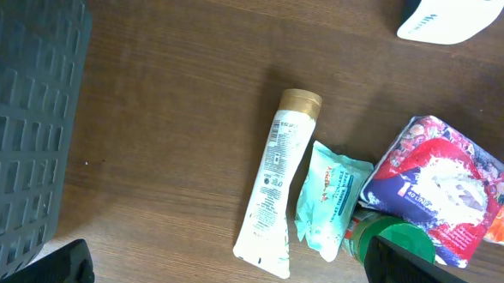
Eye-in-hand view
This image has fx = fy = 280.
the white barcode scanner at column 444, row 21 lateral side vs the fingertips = right
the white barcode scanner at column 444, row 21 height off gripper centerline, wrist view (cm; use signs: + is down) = -7.0
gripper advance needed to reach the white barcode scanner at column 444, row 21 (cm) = 28.6
